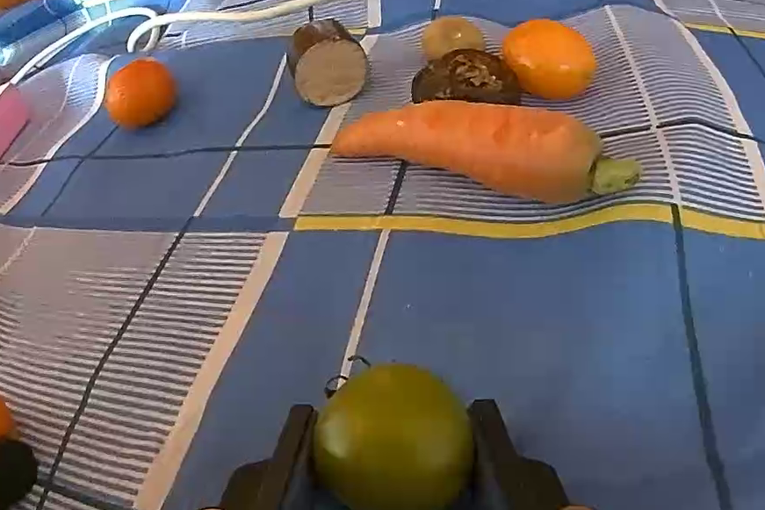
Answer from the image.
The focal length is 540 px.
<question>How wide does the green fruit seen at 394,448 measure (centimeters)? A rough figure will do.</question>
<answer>That'd be about 3 cm.</answer>
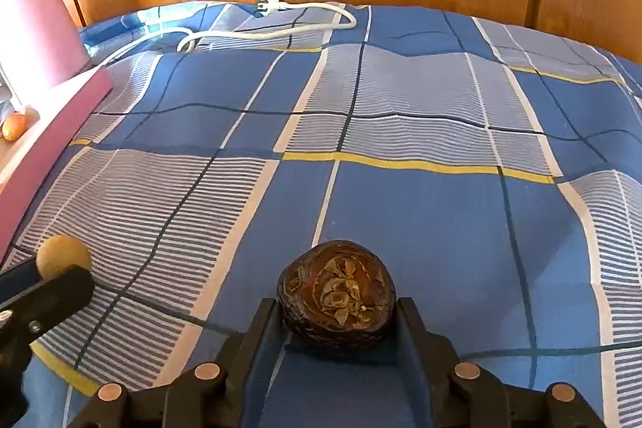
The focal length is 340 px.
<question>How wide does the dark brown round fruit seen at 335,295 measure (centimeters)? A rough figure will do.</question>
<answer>That'd be about 4 cm.</answer>
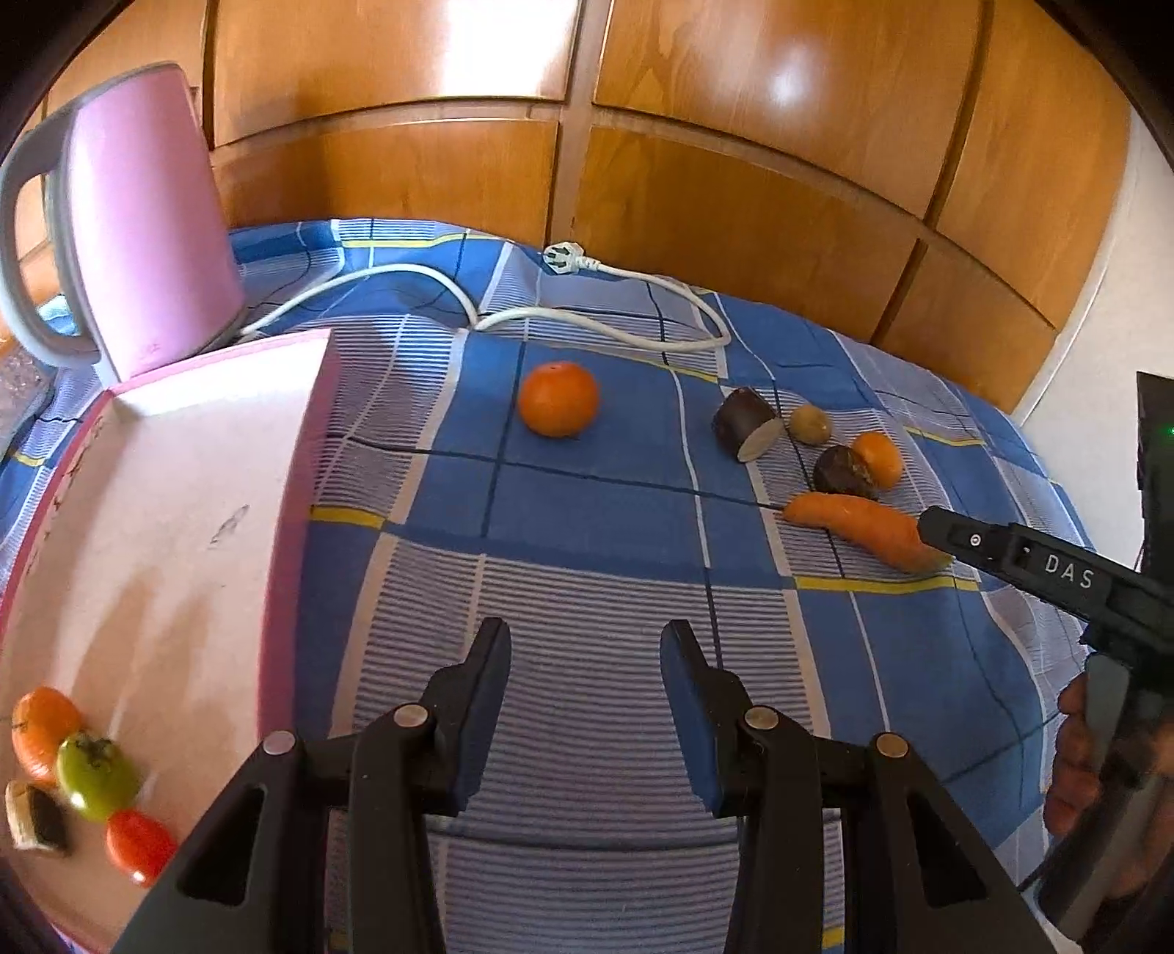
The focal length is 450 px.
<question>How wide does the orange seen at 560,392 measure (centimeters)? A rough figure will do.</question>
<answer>That'd be about 4 cm.</answer>
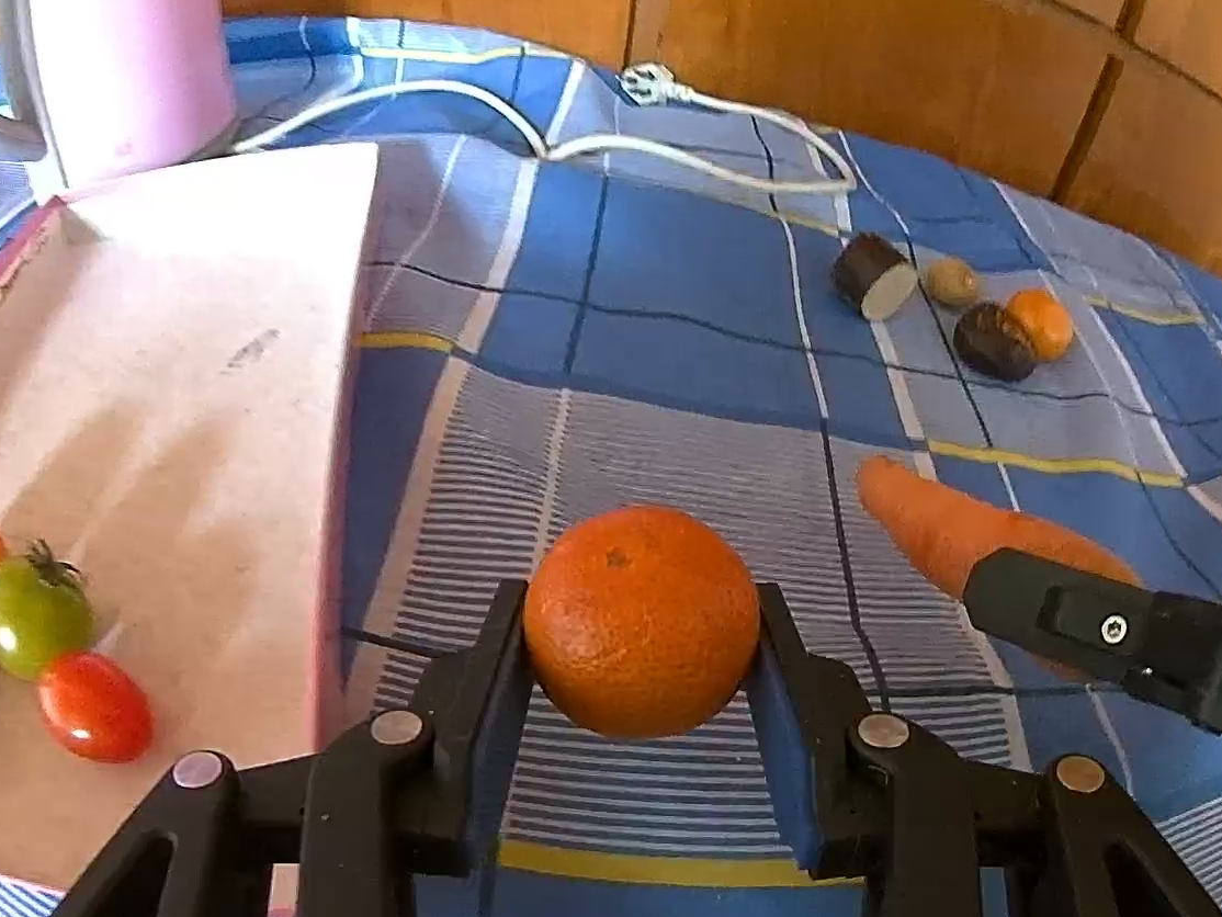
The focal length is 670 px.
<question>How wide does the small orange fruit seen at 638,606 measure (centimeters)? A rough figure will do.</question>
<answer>That'd be about 4 cm.</answer>
